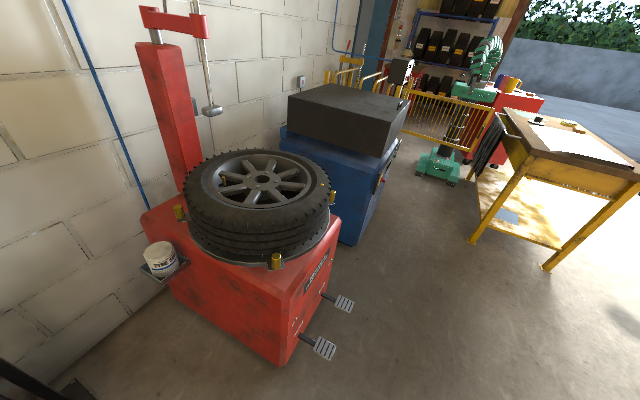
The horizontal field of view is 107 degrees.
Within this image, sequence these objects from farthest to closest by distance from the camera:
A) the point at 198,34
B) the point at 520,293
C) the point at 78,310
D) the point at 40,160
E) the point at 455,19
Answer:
the point at 455,19
the point at 520,293
the point at 78,310
the point at 40,160
the point at 198,34

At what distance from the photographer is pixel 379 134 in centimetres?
125.2

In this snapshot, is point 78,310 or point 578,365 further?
point 578,365

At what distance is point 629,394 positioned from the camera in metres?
1.191

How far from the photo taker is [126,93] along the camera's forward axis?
0.861 meters

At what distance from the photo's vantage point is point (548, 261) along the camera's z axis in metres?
1.788

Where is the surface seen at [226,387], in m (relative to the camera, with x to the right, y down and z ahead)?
(-0.408, 0.818, 1.030)

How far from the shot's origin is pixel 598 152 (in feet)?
4.855

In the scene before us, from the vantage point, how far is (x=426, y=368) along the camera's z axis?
118.0cm

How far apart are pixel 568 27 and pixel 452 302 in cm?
1391.4

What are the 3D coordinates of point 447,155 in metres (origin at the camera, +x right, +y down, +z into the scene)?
(1.456, -0.508, 2.697)

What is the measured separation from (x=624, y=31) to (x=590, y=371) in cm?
1494.1

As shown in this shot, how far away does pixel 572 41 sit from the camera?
939.5 cm

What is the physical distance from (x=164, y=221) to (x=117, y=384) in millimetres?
738

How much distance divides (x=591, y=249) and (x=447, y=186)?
4.162 feet

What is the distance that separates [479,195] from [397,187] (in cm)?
74.3

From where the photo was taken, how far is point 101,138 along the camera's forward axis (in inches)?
33.13

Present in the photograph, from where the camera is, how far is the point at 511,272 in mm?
1758

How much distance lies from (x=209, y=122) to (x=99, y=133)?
0.482 metres

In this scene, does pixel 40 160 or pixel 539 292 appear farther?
pixel 539 292

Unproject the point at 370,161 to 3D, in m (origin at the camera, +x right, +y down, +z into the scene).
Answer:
(0.308, -0.235, 1.439)

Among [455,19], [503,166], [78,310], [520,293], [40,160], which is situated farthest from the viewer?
[455,19]

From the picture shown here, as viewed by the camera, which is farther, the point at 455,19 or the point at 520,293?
the point at 455,19
